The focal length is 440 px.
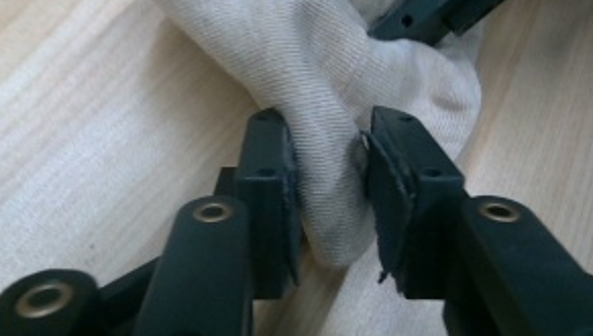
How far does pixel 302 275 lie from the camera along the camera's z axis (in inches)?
4.18

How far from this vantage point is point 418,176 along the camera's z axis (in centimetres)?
6.8

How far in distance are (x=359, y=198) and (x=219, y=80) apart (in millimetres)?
56

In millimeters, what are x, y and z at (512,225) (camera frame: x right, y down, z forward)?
(30, 8, 61)

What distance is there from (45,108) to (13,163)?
0.016 metres

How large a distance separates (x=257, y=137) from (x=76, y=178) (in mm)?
51

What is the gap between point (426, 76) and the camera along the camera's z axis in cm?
11.1

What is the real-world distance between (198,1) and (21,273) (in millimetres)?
68

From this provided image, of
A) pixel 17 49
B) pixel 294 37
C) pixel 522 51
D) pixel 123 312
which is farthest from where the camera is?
pixel 522 51

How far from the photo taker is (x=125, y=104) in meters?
0.116

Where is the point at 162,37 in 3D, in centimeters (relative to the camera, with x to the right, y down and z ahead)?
(-3.9, -3.8, 12.7)

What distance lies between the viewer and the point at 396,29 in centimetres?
11.3

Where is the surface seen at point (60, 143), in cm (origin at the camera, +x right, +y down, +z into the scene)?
(-5.8, -0.6, 10.8)

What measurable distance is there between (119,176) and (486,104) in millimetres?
111

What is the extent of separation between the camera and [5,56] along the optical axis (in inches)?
4.52

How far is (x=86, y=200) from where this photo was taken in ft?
0.340

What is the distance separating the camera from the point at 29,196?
3.99 inches

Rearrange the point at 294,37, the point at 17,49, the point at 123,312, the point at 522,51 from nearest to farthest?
the point at 123,312 → the point at 294,37 → the point at 17,49 → the point at 522,51

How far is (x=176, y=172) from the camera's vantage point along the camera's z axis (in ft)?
0.364

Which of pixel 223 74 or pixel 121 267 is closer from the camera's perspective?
pixel 121 267

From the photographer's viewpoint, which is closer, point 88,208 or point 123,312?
point 123,312

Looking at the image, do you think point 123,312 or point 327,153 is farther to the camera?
point 327,153

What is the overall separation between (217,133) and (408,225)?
0.209ft
